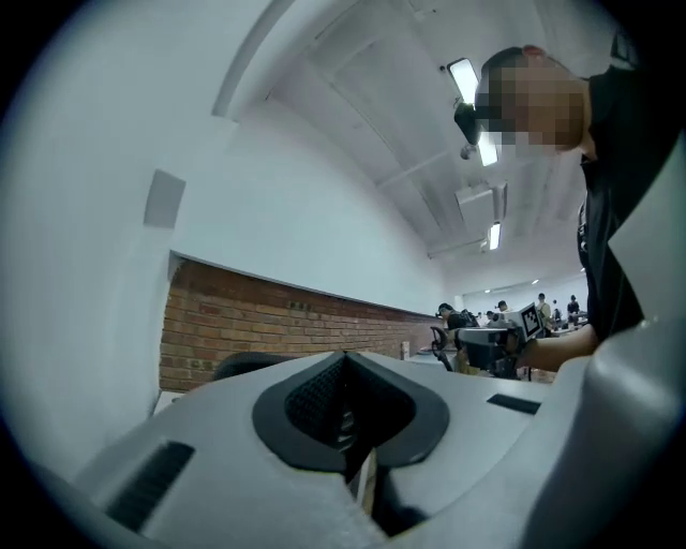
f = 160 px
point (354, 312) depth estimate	1.504 metres
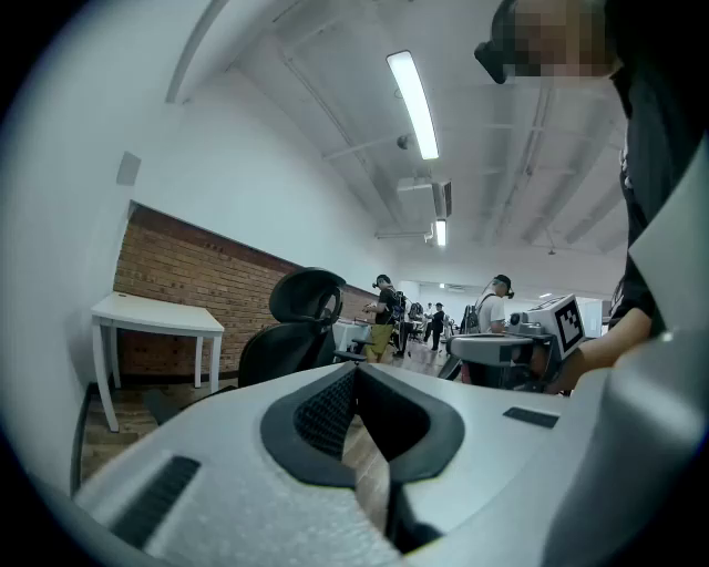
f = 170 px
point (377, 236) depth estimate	3.912 metres
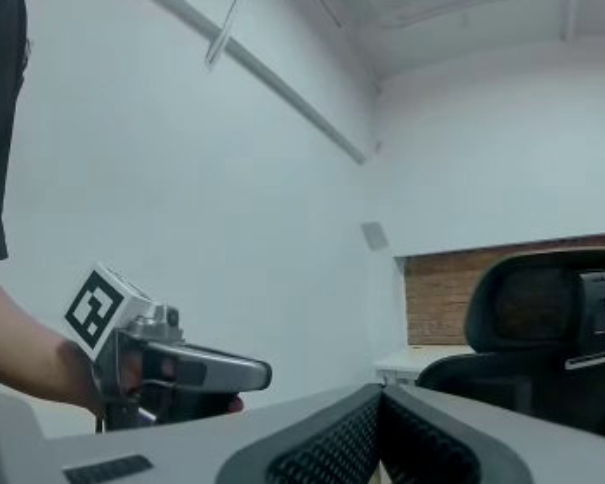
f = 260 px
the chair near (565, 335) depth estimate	0.249 metres
